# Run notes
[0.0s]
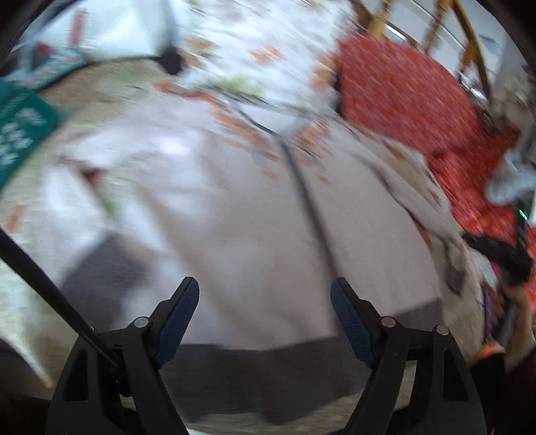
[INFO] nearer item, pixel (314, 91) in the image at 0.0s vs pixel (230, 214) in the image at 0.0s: pixel (230, 214) in the image at 0.0s
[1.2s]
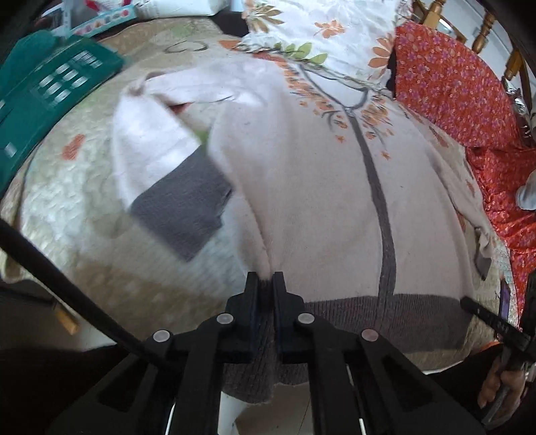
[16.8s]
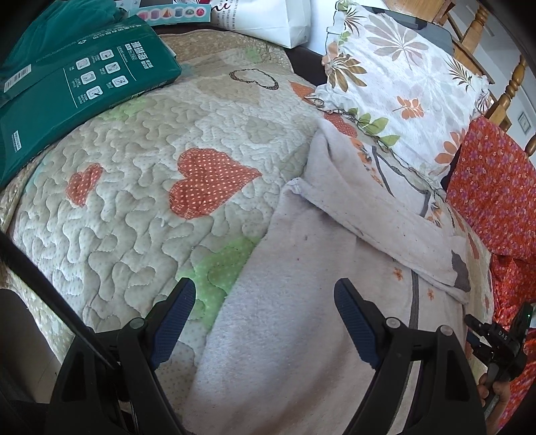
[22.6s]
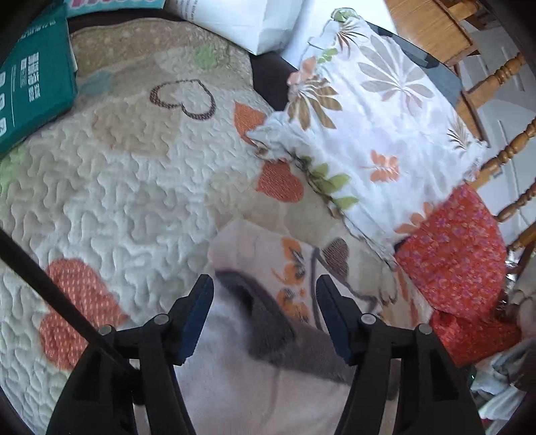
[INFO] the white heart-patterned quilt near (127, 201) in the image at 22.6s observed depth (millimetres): 164
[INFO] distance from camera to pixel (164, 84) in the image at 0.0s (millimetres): 400
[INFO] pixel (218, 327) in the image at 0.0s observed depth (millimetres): 142
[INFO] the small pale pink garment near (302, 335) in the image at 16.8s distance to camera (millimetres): 142
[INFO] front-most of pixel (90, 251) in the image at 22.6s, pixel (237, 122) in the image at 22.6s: pixel (90, 251) in the image at 22.6s
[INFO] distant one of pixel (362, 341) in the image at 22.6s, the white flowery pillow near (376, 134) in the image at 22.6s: white flowery pillow near (376, 134) in the image at 22.6s
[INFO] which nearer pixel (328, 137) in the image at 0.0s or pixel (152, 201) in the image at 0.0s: pixel (152, 201) in the image at 0.0s
